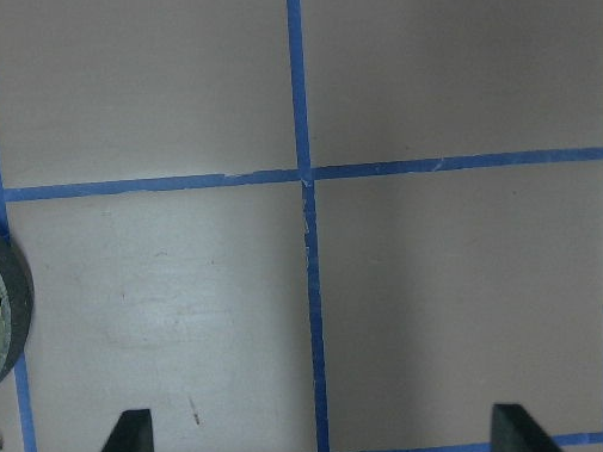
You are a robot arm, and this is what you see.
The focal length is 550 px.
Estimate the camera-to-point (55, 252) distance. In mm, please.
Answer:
426 mm
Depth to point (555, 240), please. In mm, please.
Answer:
450 mm
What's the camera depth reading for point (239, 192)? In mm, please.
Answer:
429 mm
